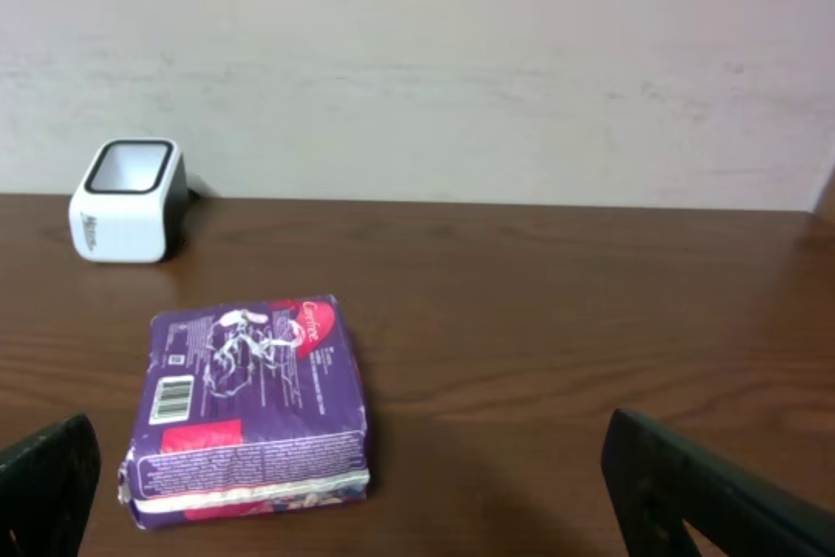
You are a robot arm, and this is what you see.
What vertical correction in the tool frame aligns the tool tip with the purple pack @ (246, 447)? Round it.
It's 4 in down in the gripper's frame.
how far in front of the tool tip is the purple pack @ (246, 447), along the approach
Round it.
The purple pack @ (246, 447): 4 in.
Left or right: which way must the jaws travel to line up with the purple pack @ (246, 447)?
Left, as far as I can tell.
